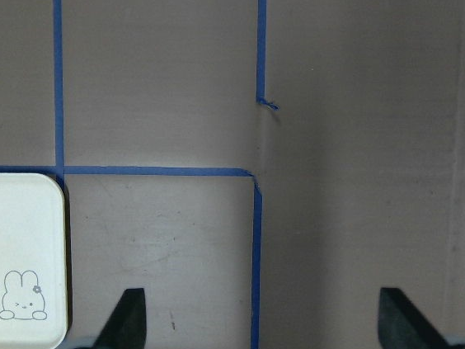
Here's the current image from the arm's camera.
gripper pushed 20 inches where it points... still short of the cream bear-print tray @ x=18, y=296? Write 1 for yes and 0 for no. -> 0
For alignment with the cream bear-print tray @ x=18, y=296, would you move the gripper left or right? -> Left.
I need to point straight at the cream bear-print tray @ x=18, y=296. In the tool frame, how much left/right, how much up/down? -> 11.1 inches left, then 5.7 inches down.
